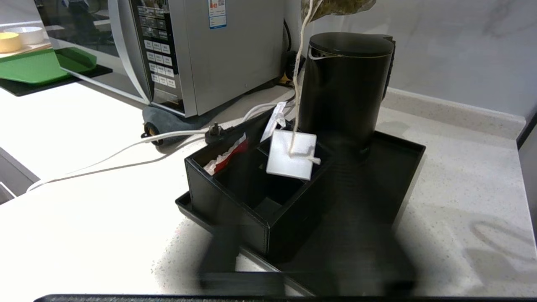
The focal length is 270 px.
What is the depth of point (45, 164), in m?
0.43
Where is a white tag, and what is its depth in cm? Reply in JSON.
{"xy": [277, 120], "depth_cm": 39.0}
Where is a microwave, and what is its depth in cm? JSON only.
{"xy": [189, 51], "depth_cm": 47.1}
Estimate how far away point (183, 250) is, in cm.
31.3
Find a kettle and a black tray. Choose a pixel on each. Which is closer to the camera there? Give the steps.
Kettle: at (349, 63), depth ≈ 35.2 cm
Black tray: at (384, 173), depth ≈ 42.0 cm
Compare the depths: 35.2 < 42.0
Answer: kettle
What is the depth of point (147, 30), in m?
0.47
